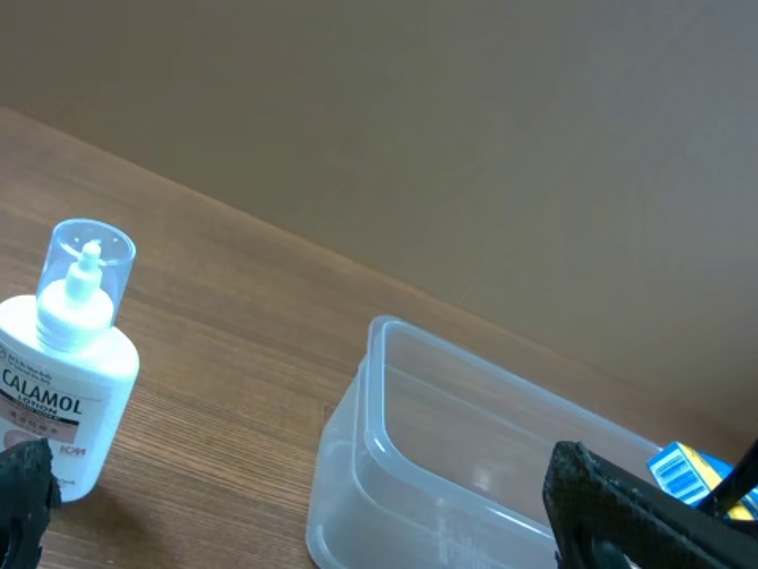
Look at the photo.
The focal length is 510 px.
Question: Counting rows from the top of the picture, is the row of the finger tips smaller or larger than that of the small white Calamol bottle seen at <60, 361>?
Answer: Larger

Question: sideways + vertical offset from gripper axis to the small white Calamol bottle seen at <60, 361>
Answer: Left by 9.1 cm; down by 3.9 cm

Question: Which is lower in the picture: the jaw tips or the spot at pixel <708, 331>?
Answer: The jaw tips

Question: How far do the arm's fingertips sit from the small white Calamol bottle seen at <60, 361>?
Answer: 13.4 cm

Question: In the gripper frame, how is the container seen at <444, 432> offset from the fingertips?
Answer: Right by 10.1 cm; down by 18.4 cm; forward by 21.3 cm

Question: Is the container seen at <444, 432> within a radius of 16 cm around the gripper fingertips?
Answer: No

